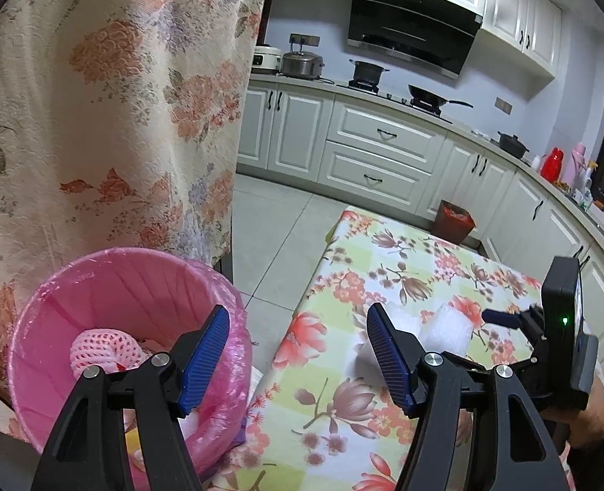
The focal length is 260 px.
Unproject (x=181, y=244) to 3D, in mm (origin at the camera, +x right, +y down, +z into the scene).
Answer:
(-189, -2, 369)

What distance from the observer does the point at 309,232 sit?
4.815ft

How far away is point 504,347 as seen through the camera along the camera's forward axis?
0.28 meters

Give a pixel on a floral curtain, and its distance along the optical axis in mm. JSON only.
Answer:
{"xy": [105, 117], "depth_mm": 177}

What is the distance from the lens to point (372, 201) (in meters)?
1.72

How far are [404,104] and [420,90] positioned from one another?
0.888 feet

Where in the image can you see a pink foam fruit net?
(106, 351)

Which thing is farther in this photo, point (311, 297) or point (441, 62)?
point (441, 62)

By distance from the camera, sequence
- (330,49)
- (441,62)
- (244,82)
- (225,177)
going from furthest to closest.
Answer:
(330,49) → (441,62) → (225,177) → (244,82)

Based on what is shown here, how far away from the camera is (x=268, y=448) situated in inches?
6.73

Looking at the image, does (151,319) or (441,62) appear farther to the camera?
(441,62)

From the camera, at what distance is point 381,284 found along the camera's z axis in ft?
1.17

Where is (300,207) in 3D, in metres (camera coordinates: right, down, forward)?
(-0.008, -0.246, 1.662)

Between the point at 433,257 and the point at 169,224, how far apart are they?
0.45 m

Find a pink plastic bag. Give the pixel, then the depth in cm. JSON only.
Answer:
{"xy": [130, 279], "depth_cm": 23.9}

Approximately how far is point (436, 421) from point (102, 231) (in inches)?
13.80

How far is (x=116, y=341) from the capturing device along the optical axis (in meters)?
0.20

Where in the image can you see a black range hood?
[413, 39]

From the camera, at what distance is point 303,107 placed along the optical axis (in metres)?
1.47

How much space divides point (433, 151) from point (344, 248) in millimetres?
1376

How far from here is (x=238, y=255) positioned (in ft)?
4.04
